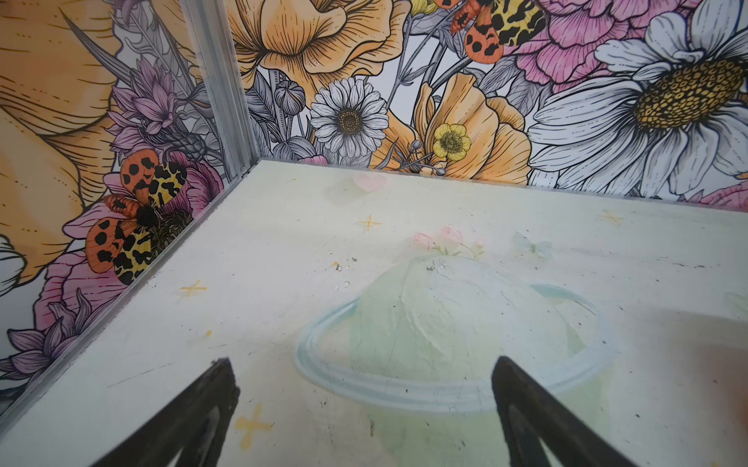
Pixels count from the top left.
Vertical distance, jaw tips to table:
110 mm
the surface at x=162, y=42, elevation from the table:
167 mm
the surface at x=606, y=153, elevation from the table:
47 mm
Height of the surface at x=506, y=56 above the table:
156 mm
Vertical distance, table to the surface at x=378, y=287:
0 mm
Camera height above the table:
209 mm
